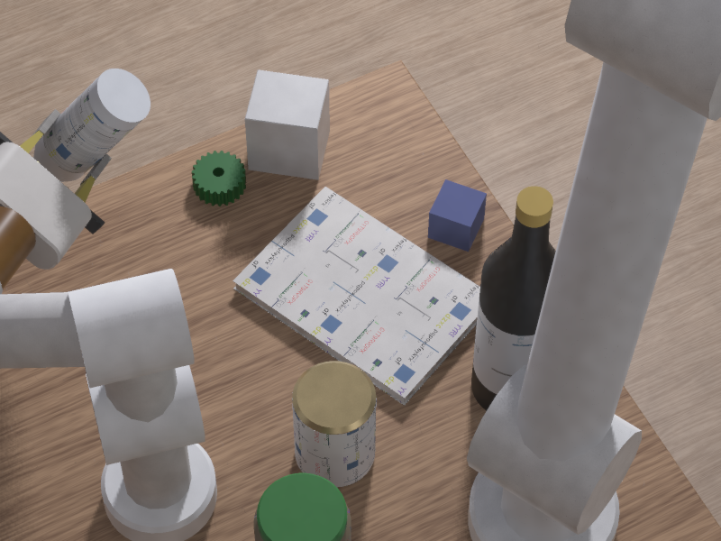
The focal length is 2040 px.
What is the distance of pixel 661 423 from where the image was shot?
274.2 centimetres

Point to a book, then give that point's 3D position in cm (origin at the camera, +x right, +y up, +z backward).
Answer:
(362, 294), at (0.2, -2.3, -196.9)

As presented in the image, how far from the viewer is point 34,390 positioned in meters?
1.926

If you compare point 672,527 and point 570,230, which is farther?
point 672,527

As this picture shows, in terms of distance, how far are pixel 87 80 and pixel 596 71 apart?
762 mm

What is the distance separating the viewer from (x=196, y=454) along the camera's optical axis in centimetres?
185.0

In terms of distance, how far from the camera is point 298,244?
6.563 ft

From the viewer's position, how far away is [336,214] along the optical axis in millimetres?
2020

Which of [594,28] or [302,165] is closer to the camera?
[594,28]

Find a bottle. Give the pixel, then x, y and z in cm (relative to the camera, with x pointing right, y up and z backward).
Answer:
(93, 124), at (-23.7, 12.9, -181.1)

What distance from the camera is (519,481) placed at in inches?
67.15

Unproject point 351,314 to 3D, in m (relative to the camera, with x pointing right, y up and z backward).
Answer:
(-0.009, -0.042, -1.957)

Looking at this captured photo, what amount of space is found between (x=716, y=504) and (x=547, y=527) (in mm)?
954

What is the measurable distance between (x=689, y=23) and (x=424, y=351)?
69.2 centimetres

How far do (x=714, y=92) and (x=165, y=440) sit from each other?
2.001 ft

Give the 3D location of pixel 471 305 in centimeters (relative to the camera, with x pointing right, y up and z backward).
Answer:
(10.7, -3.3, -196.3)

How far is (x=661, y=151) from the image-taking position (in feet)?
4.591

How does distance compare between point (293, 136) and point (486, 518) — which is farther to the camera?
point (293, 136)

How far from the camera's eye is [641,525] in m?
1.852
